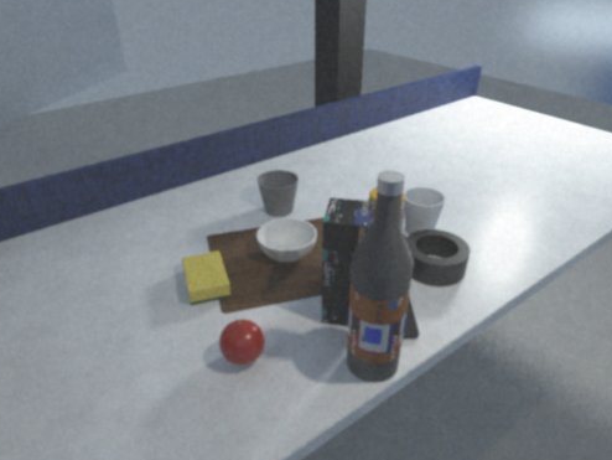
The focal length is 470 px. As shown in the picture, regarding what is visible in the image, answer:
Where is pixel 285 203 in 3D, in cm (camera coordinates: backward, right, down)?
(-102.0, -4.5, -5.7)

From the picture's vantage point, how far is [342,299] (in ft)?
2.364

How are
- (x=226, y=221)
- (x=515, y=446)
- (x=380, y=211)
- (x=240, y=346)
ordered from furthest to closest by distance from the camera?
(x=515, y=446), (x=226, y=221), (x=240, y=346), (x=380, y=211)

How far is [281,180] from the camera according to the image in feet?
3.510

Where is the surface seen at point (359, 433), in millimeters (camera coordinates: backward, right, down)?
(-1574, 182, 688)

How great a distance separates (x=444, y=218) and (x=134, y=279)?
65.2 centimetres

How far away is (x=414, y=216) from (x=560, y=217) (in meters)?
0.352

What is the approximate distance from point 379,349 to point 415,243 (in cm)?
29.6

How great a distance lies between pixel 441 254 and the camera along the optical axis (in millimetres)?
904

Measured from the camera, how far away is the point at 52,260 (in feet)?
2.972

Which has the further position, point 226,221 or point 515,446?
point 515,446

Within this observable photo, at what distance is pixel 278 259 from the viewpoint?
2.859ft

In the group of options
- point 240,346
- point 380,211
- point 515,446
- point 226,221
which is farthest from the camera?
point 515,446

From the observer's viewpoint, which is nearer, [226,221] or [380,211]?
[380,211]

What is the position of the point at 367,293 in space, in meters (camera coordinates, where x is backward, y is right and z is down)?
(-0.576, 0.075, 0.078)

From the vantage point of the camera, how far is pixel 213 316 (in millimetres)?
771

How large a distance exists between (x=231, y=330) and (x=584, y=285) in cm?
211.9

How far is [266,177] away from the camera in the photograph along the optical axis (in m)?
1.058

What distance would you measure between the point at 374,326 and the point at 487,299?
0.992 feet

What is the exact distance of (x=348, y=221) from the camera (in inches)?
25.72

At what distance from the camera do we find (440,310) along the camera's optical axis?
781 millimetres

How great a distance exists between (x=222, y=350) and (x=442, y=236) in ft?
1.525
